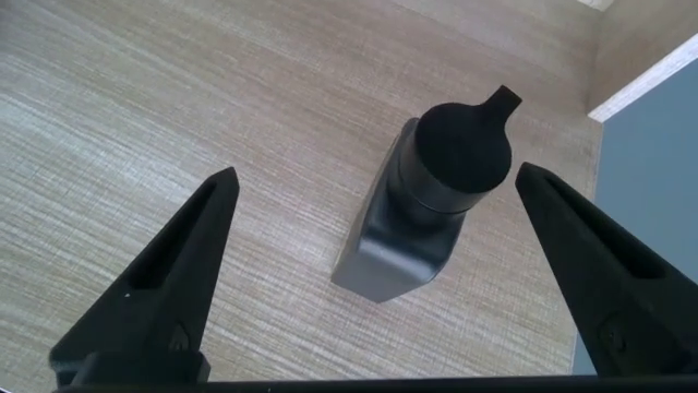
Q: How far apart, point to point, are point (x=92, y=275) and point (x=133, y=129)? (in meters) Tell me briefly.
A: Straight-line distance, point (x=92, y=275) to point (x=133, y=129): 0.099 m.
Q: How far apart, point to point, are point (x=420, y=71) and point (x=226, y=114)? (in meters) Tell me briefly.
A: Straight-line distance, point (x=420, y=71) to point (x=226, y=114): 0.167 m.
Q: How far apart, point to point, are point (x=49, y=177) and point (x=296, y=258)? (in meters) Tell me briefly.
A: Straight-line distance, point (x=49, y=177) to point (x=296, y=258): 0.163 m.
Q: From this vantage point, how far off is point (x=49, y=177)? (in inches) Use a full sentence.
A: Measured from the camera, point (x=49, y=177) is 8.7 in away.
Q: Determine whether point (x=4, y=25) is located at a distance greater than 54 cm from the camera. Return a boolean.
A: False
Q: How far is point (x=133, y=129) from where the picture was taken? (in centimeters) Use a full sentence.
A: From the viewpoint of this photo, point (x=133, y=129) is 24.3 cm away.
